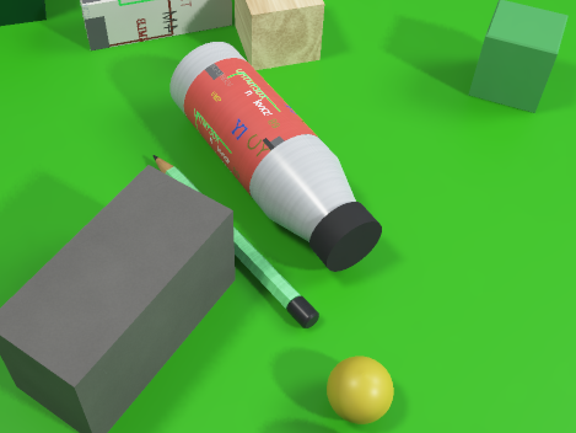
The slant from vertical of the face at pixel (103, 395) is 0°.
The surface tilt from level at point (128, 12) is 90°.
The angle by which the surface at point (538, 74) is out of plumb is 0°.
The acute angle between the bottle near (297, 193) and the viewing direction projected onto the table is 36°.
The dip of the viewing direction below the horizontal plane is 52°.
